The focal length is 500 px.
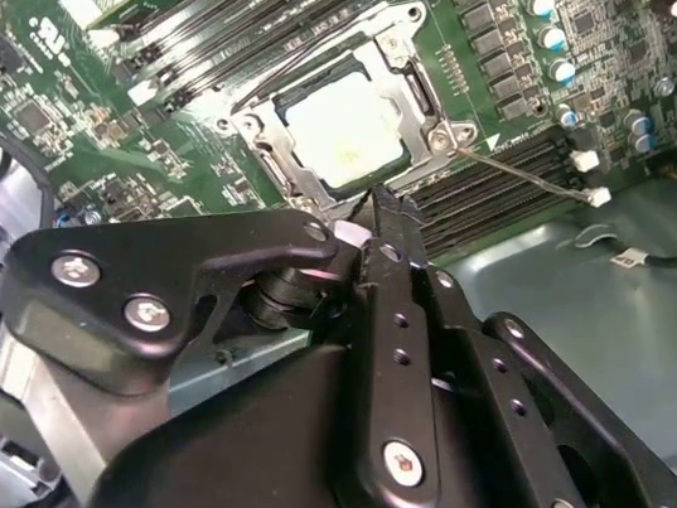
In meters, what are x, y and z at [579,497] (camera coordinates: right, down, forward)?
(0.034, 0.035, 0.070)

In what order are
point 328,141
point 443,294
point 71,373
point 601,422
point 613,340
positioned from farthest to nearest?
point 328,141 > point 613,340 > point 443,294 > point 601,422 > point 71,373

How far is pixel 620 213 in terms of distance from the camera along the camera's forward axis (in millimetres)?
228

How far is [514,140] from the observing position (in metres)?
0.223

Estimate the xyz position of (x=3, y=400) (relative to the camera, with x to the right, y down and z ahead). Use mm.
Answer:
(-50, 22, 75)

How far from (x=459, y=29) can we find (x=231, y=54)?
9.3 centimetres

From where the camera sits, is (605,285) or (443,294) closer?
(443,294)

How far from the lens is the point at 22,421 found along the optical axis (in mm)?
76

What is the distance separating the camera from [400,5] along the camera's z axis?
0.193m

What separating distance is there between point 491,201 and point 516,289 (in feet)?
0.143

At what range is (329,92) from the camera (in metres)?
0.206

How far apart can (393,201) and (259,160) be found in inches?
3.67

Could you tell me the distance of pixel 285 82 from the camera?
0.209 metres

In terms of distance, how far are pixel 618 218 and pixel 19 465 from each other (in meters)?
0.308

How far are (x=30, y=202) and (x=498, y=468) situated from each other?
0.895 feet

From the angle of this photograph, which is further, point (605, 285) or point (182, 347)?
point (605, 285)

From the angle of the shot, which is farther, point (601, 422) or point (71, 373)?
point (601, 422)

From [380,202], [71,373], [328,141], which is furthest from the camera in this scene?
[328,141]

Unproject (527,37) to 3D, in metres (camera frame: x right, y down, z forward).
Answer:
(0.076, -0.088, 0.198)

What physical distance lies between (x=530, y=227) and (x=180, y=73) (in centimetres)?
17.8

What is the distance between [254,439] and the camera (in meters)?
0.064

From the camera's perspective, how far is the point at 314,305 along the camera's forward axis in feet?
0.366

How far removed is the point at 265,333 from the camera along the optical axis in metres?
0.108
